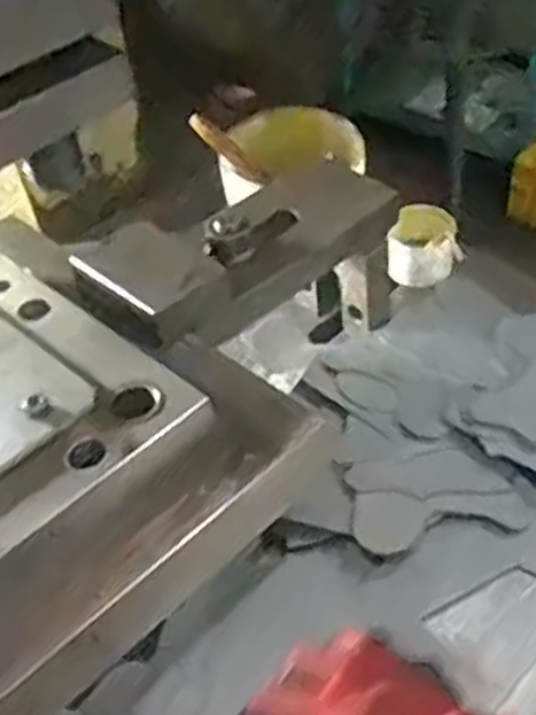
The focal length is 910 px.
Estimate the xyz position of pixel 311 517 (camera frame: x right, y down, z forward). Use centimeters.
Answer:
(3.2, 11.5, 64.8)

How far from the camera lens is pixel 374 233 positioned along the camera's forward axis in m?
0.766

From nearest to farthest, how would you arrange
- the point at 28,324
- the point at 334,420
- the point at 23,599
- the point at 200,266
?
1. the point at 23,599
2. the point at 28,324
3. the point at 200,266
4. the point at 334,420

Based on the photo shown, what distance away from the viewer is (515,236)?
8.422ft

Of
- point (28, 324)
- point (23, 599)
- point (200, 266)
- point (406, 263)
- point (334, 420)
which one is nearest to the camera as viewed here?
point (23, 599)

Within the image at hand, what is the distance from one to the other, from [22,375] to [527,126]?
7.039 feet

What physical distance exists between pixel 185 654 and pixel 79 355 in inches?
7.81

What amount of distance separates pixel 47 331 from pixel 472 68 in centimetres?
211.0

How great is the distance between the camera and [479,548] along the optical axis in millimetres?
641

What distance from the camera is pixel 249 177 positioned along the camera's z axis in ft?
2.853

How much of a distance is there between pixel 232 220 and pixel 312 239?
0.392 feet

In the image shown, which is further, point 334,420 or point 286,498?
point 334,420

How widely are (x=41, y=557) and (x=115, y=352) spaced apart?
12.6 centimetres

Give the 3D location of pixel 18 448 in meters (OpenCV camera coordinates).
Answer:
(-0.132, 0.049, 0.505)

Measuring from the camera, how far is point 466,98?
240.9cm

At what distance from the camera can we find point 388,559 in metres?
0.637

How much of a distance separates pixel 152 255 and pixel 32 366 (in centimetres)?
13.9

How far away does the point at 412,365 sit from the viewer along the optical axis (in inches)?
30.25

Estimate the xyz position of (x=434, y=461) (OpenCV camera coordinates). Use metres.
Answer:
(0.128, 0.080, 0.687)

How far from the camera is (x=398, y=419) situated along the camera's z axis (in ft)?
2.368

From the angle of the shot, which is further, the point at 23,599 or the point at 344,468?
the point at 344,468

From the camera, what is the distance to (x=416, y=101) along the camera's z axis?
2651mm

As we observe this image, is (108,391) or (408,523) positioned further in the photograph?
(408,523)
